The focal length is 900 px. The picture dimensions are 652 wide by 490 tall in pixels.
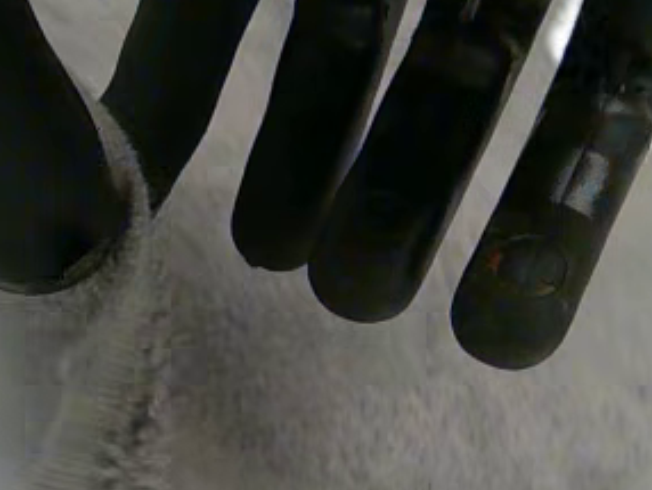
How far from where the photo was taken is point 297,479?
19.3 centimetres

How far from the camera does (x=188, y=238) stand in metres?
0.233

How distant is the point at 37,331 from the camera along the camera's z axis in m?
0.184

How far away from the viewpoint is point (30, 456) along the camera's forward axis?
0.563 ft

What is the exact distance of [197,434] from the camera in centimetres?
19.6

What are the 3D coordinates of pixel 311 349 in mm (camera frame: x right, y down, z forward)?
(-4, 26, 224)

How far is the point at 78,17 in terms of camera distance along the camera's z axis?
244 millimetres

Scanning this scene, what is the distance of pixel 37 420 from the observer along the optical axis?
0.175m

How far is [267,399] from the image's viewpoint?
209 mm

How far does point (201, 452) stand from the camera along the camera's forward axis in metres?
0.192
